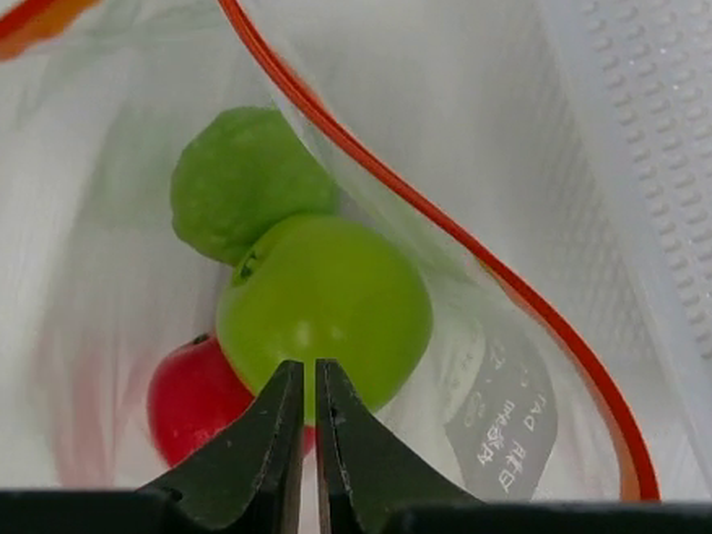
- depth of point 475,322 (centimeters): 33
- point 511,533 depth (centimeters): 3
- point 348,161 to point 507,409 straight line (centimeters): 15
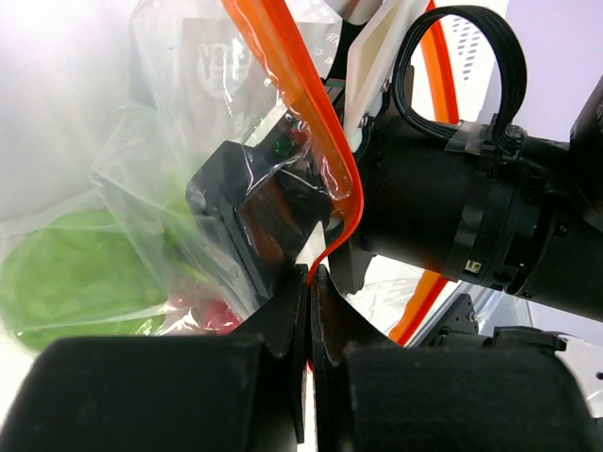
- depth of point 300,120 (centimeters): 11
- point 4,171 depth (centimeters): 20
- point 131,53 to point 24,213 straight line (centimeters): 12
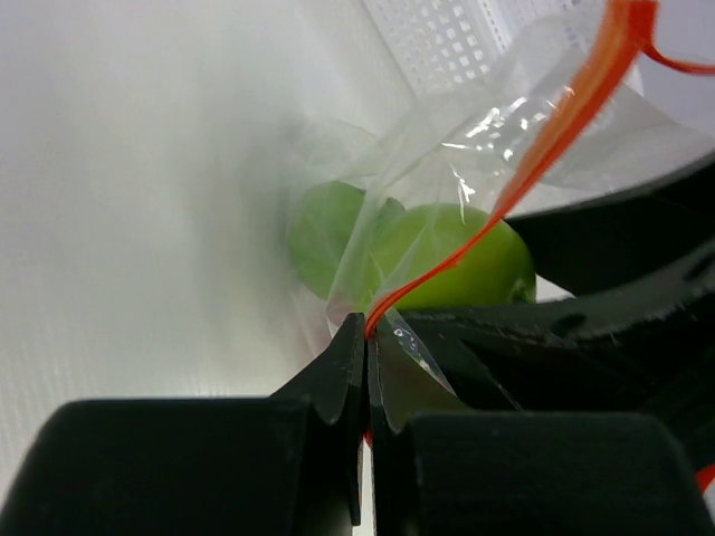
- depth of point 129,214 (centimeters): 23
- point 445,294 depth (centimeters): 16
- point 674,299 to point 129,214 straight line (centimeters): 24
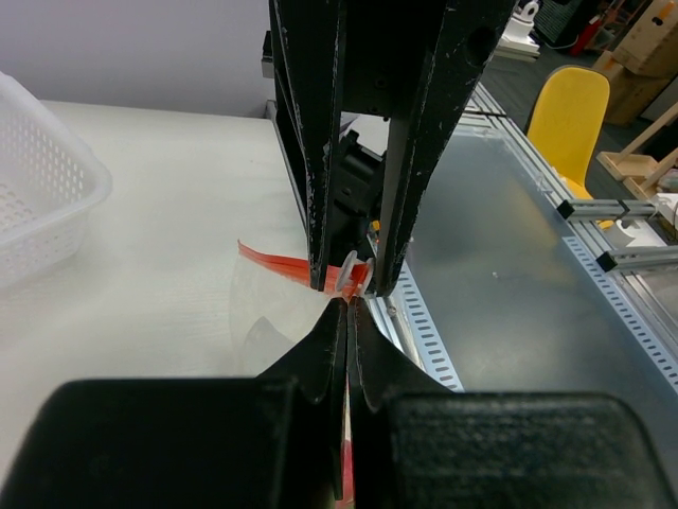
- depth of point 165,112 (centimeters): 64
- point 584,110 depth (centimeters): 153
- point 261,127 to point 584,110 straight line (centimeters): 138
